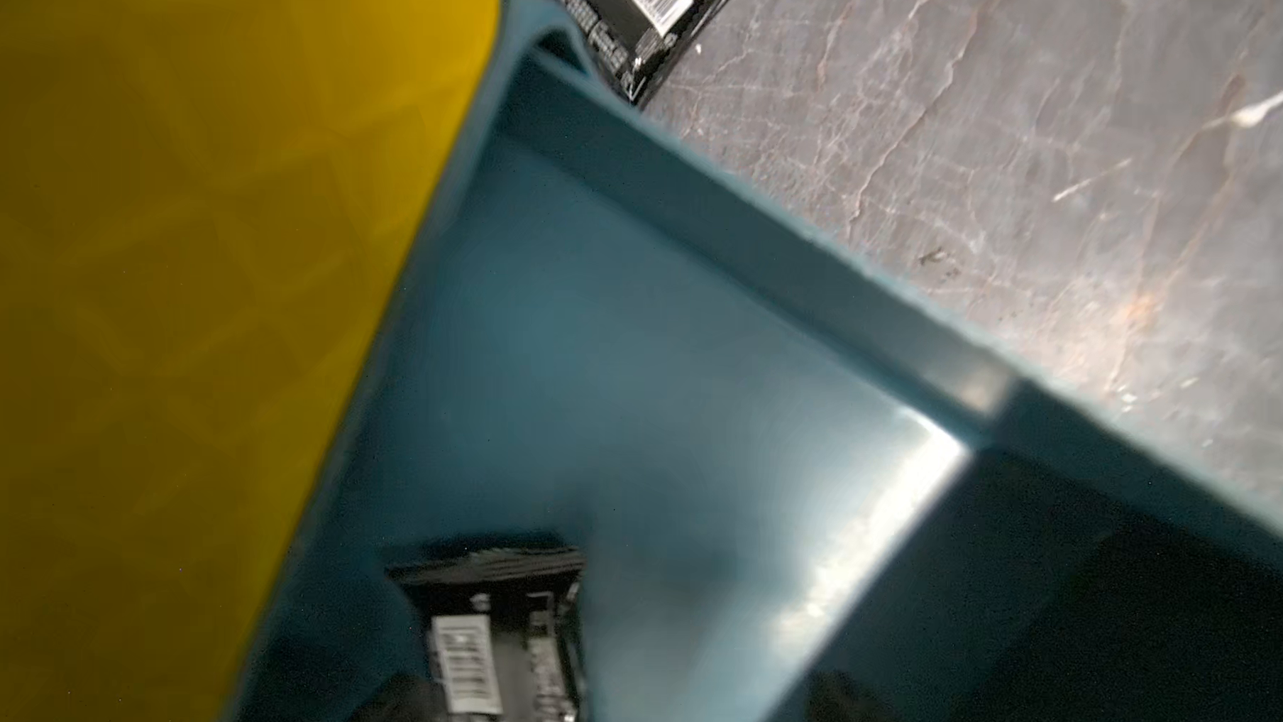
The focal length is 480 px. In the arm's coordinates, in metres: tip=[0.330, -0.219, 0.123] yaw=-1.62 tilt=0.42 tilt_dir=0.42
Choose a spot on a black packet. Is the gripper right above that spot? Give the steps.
Black packet: pixel (643, 27)
Where the gripper would land: (669, 517)
Offset right in the image ≈ -0.008 m
Offset up in the image ≈ 0.177 m
Image right, in the arm's axes = (cos(yaw), sin(yaw)) = (cos(-1.62), sin(-1.62)) = (-0.049, -0.999)
Image up, in the arm's axes = (-sin(yaw), cos(yaw)) = (0.999, -0.049)
Move = offset right * image right + offset up * image up = -0.008 * (-0.049, -0.999) + 0.177 * (0.999, -0.049) = (0.177, -0.001) m
Goal = tip + move = (0.330, -0.219) + (0.177, -0.001) = (0.507, -0.220) m
Distance to move = sqrt(0.177^2 + (-0.001)^2) = 0.177 m
Lined up (within 0.02 m)? 0.177 >= 0.02, so no
